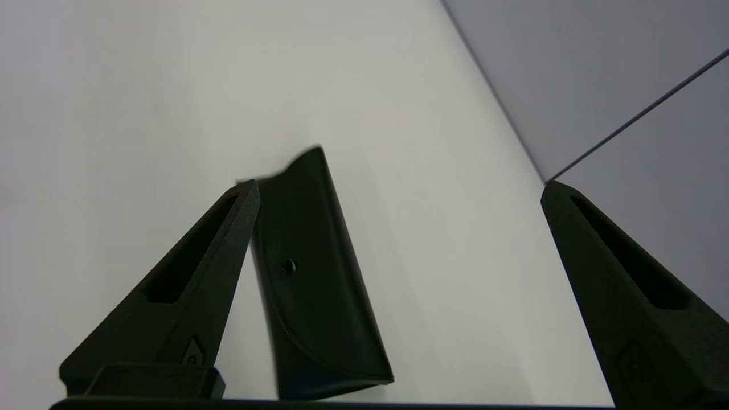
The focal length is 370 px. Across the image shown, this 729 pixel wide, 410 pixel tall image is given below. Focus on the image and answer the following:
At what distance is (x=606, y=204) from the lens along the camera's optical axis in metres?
0.411

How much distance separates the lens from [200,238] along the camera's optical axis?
0.097 m

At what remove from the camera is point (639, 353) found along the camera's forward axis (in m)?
0.078

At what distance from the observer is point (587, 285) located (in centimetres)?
9.7

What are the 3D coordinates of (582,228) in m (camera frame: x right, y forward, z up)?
(0.071, 0.100, -0.003)

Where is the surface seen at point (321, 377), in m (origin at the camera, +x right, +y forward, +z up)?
(-0.007, 0.279, -0.123)

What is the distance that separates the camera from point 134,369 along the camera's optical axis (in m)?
0.062

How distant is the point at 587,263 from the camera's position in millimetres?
97

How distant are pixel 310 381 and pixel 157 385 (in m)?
0.238

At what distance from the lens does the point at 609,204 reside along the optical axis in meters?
0.408

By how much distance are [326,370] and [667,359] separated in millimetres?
240

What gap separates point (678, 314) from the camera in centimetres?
7.5

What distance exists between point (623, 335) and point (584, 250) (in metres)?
0.025

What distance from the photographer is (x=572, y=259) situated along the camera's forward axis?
10.4 centimetres

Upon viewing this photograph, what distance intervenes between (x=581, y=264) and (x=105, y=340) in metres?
0.120

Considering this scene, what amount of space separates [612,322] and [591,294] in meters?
0.011

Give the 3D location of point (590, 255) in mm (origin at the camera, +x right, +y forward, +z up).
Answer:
(71, 96, -10)
